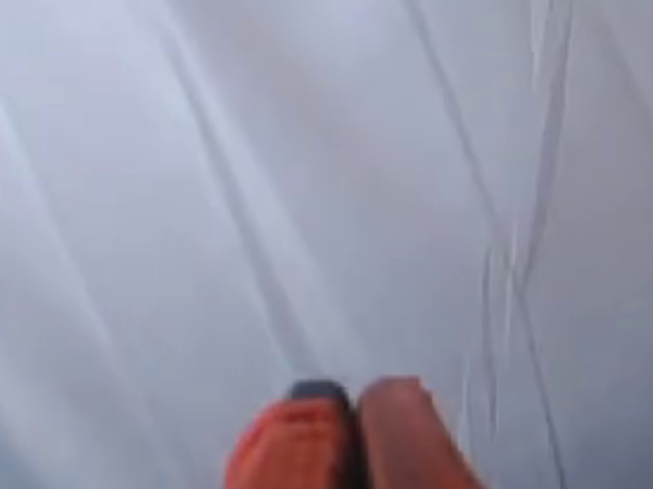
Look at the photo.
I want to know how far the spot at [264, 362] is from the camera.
About 83.2cm.
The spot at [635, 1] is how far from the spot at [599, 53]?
It comes to 4.5cm.
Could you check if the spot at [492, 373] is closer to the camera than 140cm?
yes
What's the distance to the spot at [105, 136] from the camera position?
Somewhere near 81.3cm.
